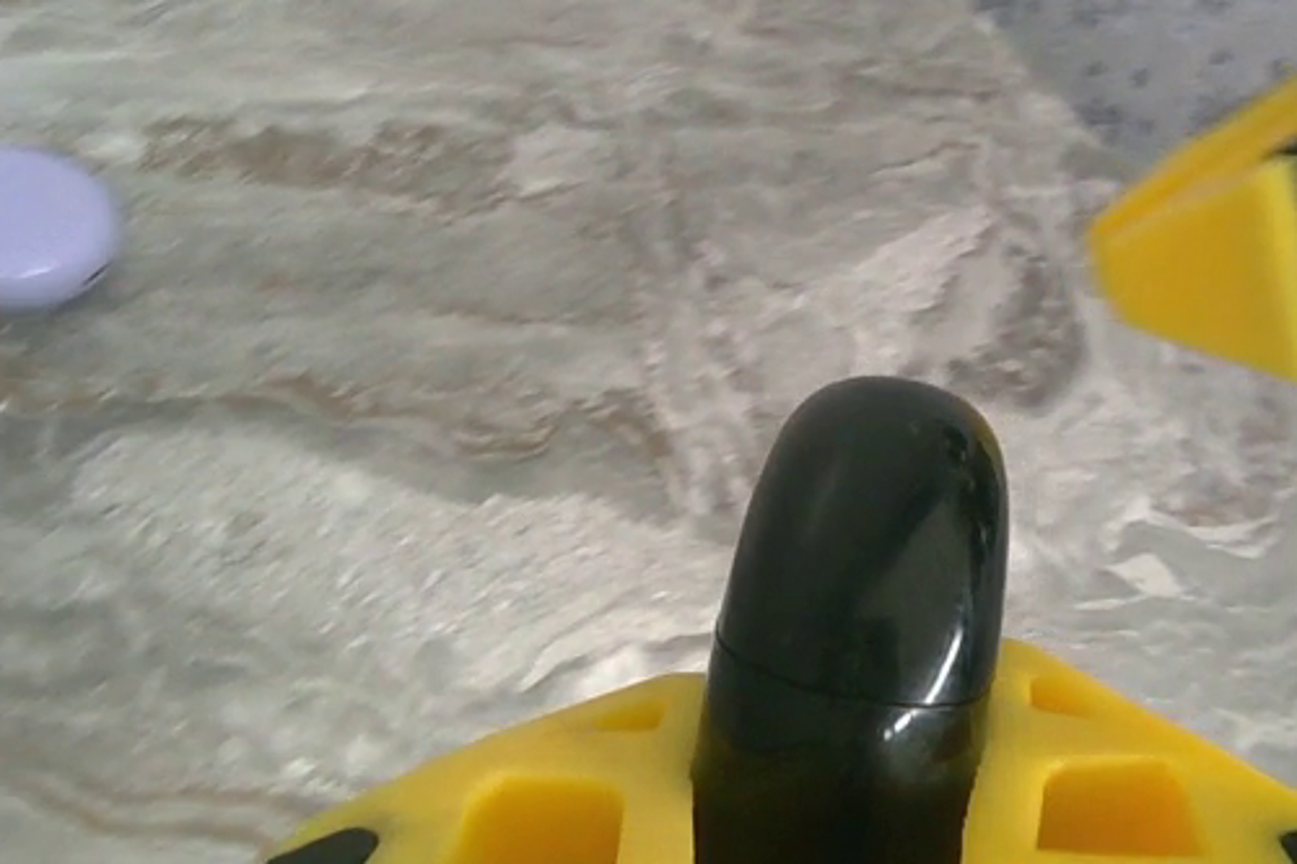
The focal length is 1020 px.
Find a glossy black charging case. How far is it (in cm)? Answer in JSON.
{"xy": [859, 603], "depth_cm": 6.9}
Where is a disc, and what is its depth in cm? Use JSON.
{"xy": [29, 227], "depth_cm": 26.6}
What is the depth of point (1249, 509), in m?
0.478
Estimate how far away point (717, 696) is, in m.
0.072
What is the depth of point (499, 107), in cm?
39.9
